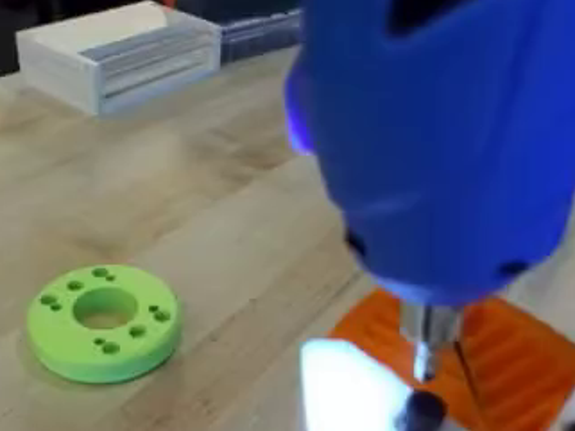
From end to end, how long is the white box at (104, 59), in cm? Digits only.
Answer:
21.2
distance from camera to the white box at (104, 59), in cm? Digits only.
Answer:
61.6
